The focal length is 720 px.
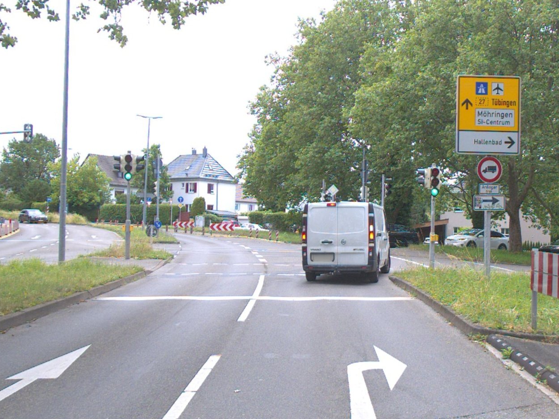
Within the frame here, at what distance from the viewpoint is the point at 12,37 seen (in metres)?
15.8

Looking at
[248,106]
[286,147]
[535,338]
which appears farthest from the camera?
[248,106]

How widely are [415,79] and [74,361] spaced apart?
98.6ft

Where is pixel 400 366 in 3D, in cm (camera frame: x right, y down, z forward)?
(131, 163, 773)

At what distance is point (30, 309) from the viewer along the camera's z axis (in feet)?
38.8

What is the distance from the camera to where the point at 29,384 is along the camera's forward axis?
7077 mm

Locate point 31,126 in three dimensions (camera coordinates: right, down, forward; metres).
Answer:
(-13.34, -4.25, 40.40)

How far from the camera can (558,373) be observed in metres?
6.74

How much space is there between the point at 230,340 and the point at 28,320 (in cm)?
372

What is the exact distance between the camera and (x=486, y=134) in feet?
53.8

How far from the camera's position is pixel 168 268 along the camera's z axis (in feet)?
76.3

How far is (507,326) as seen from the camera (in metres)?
9.40

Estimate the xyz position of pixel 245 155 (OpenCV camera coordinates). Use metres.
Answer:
(-3.16, -4.88, 68.13)

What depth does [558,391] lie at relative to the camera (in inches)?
252

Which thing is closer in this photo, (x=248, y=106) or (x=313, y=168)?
(x=313, y=168)

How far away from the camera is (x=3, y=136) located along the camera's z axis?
3979 cm

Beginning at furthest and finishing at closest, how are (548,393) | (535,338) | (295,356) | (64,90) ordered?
(64,90) > (535,338) > (295,356) > (548,393)

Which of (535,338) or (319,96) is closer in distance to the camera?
(535,338)

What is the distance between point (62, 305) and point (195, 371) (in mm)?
6207

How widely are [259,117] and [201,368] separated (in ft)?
201

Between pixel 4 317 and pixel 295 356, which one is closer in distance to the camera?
pixel 295 356

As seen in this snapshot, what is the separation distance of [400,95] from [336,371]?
3664cm

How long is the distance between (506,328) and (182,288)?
9.10 meters
